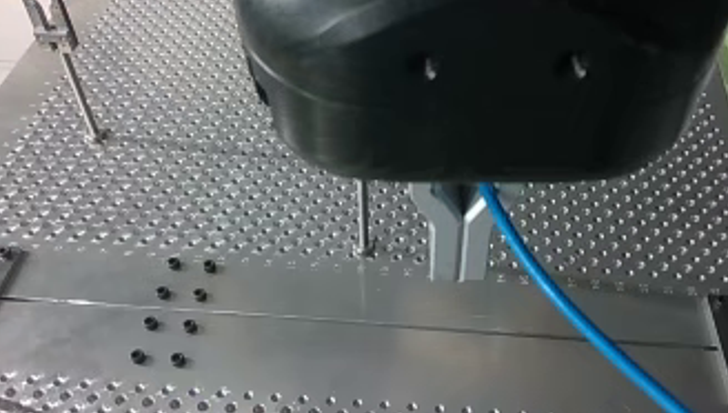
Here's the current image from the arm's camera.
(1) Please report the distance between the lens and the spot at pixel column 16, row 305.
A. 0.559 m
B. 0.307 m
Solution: A
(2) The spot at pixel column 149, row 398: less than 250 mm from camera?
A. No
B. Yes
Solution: A
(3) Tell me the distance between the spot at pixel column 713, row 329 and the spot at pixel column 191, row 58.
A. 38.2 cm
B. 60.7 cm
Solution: B
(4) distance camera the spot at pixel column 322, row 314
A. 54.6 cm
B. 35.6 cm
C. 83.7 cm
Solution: A
